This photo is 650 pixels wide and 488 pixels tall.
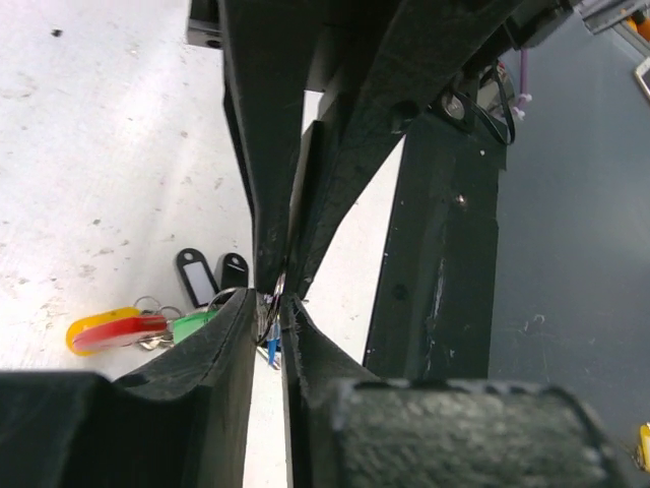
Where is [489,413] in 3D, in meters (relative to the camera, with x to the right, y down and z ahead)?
(0.012, 0.012, 0.033)

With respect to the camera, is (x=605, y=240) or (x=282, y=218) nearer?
(x=282, y=218)

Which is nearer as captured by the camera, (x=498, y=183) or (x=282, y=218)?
(x=282, y=218)

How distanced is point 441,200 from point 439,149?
0.188 feet

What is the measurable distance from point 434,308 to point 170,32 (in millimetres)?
323

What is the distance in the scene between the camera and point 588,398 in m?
0.486

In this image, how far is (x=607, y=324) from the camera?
54.1 cm

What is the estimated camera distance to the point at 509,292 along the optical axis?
1.526 feet

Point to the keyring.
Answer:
[121,331]

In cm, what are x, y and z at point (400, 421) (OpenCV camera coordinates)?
(0.5, 1.3, 3.2)

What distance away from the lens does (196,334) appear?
99 millimetres

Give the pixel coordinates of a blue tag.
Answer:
(272, 348)

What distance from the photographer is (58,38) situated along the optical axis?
292 millimetres

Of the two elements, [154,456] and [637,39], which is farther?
[637,39]

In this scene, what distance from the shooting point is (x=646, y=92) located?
762mm

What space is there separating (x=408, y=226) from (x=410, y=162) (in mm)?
68

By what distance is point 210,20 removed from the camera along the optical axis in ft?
0.458

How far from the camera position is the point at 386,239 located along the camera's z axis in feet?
1.316

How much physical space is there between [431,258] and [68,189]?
12.13 inches
